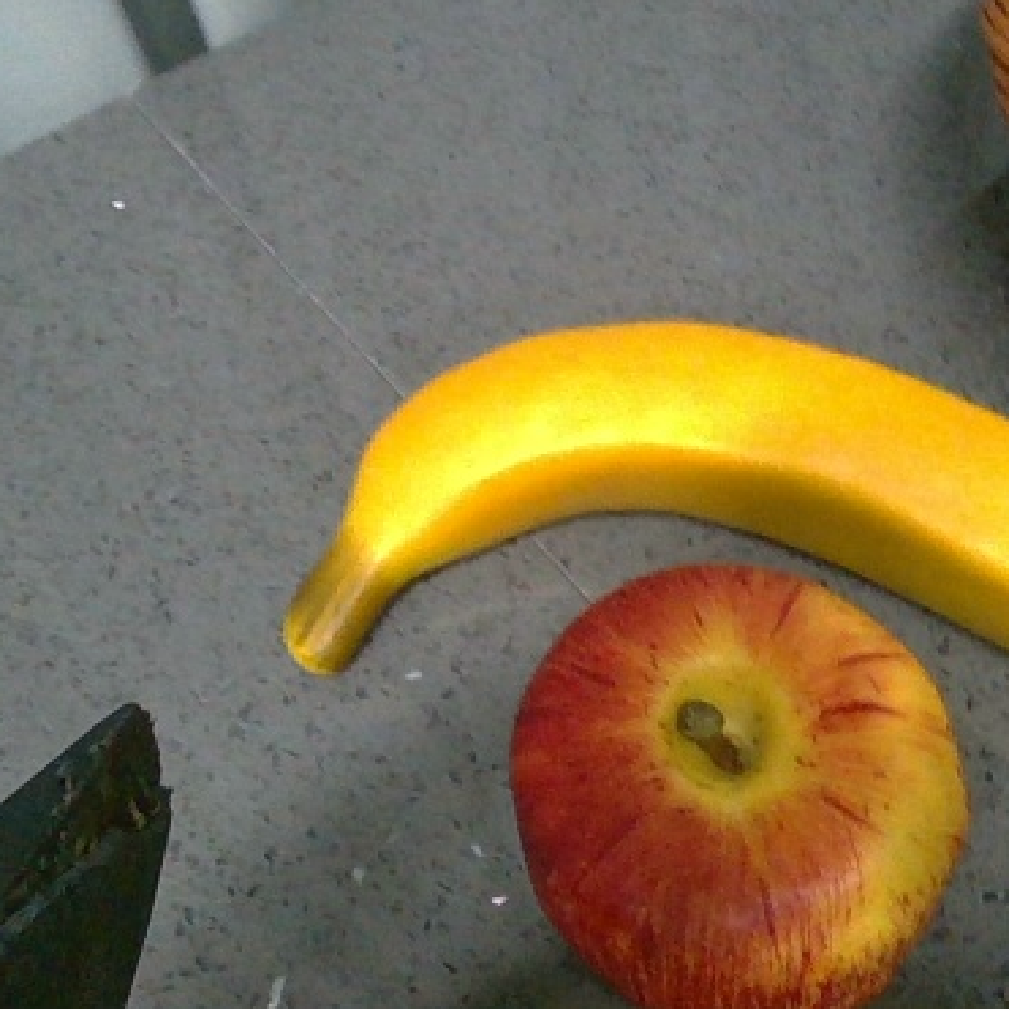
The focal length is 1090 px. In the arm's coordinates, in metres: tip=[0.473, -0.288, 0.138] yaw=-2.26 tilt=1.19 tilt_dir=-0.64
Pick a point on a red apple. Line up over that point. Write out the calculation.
Red apple: at (738, 795)
Spot straight below the gripper: (600, 901)
Gap right in the picture ≈ 0.019 m
Gap up in the picture ≈ 0.013 m
Picture right, in the arm's axes = (cos(yaw), sin(yaw)) = (cos(-2.26), sin(-2.26)) = (-0.636, -0.772)
Picture up, in the arm's axes = (-sin(yaw), cos(yaw)) = (0.772, -0.636)
Move = gap right * picture right + gap up * picture up = 0.019 * (-0.636, -0.772) + 0.013 * (0.772, -0.636) = (-0.002, -0.023) m
Goal = tip + move = (0.473, -0.288) + (-0.002, -0.023) = (0.471, -0.311) m
Length of the move = sqrt((-0.002)^2 + (-0.023)^2) = 0.023 m
Lined up to begin with (within 0.02 m)? 0.023 >= 0.02, so no
